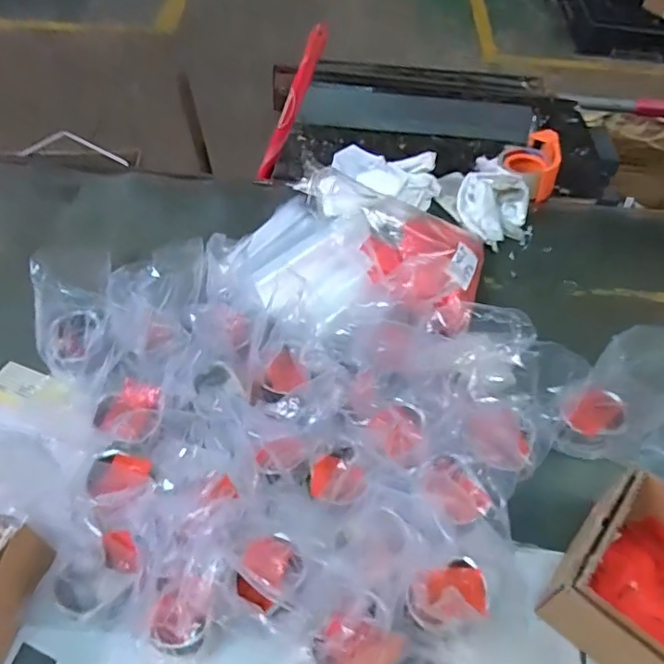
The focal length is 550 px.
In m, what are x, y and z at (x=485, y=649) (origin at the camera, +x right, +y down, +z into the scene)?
(0.135, 0.279, 0.481)

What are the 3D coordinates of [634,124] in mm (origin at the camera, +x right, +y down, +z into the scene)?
(698, -478, 1262)

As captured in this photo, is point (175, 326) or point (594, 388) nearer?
point (594, 388)

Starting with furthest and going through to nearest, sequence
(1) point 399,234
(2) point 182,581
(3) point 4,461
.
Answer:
(1) point 399,234
(3) point 4,461
(2) point 182,581

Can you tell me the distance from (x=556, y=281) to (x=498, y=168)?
238mm

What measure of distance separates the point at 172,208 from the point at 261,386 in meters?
0.366

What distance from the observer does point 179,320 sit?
0.636 meters

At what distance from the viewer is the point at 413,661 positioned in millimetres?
439

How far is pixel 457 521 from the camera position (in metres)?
0.513

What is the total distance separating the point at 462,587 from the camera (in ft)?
1.607

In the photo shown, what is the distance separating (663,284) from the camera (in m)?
0.823

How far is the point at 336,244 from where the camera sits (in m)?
0.765

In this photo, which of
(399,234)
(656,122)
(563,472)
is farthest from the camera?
(656,122)

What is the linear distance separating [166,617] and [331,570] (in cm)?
14.5

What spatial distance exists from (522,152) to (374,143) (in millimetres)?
265

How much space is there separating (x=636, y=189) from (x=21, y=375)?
4.724ft

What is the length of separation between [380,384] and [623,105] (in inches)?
36.33

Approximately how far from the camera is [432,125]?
3.318 feet

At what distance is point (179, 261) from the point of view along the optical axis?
62.1 centimetres

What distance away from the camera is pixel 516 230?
0.833 metres

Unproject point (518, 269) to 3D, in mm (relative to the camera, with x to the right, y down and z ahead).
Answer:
(271, -91, 796)

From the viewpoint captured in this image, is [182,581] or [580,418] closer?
[182,581]

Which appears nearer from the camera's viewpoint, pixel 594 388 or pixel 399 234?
pixel 594 388
